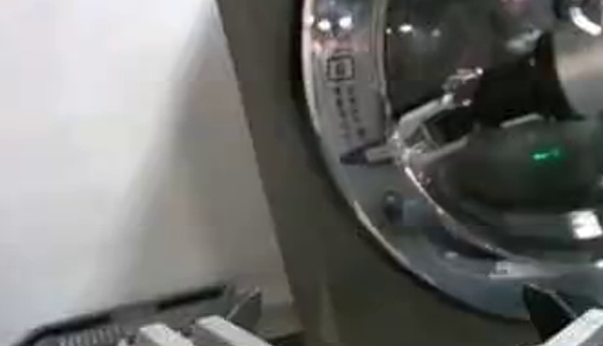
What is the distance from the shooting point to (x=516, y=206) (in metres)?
0.57

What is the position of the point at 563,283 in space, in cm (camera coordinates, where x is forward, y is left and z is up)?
(53.3, -24.2, -10.2)

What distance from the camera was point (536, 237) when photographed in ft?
1.80

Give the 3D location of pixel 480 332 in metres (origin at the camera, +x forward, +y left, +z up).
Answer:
(0.572, -0.174, -0.155)

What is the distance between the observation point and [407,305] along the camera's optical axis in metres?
0.58

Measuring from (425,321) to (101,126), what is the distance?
986 millimetres

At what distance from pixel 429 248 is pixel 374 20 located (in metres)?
0.21

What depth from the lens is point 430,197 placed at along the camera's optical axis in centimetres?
54.2

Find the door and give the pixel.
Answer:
[516, 37]

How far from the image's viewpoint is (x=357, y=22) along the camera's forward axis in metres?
0.52

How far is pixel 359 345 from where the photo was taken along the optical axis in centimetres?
59.6

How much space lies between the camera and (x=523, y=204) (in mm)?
565

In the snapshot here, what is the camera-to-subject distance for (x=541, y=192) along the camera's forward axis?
559 millimetres
